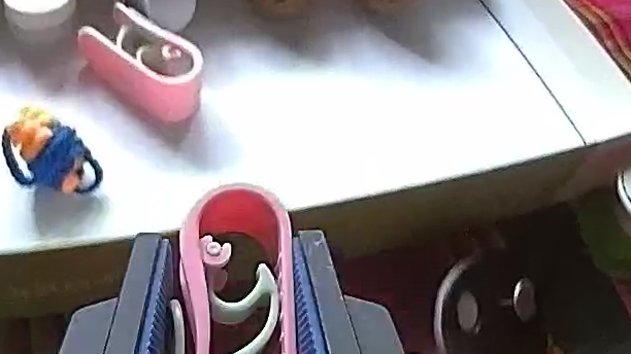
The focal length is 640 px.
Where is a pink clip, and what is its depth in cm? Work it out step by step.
Pixel: (162, 80)
Opposite edges: (120, 96), (164, 30)
Apparent size = sqrt((164 - 120)**2 + (96 - 30)**2) = 79 px
Actual size ~ 2.7 cm
Depth = focal length * actual size / apparent size = 640 * 2.7 / 79 = 21.9 cm
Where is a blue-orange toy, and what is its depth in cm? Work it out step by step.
Pixel: (53, 154)
Opposite edges: (34, 185), (71, 127)
Apparent size = sqrt((71 - 34)**2 + (185 - 127)**2) = 69 px
Actual size ~ 2.0 cm
Depth = focal length * actual size / apparent size = 640 * 2.0 / 69 = 18.6 cm
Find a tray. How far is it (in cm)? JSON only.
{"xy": [476, 103], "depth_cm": 23.3}
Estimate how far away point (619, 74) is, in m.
0.20
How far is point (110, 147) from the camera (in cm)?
20.2
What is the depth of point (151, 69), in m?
0.21
